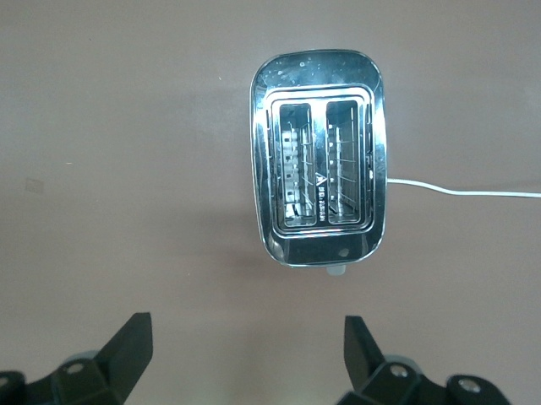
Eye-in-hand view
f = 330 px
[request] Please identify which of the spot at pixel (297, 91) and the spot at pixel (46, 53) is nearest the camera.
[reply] the spot at pixel (297, 91)
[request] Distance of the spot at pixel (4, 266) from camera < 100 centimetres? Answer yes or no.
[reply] yes
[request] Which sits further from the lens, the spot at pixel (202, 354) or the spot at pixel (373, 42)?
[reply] the spot at pixel (202, 354)
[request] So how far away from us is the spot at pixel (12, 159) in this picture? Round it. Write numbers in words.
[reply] fifty-five centimetres
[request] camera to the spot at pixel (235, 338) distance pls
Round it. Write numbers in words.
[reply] sixty-one centimetres
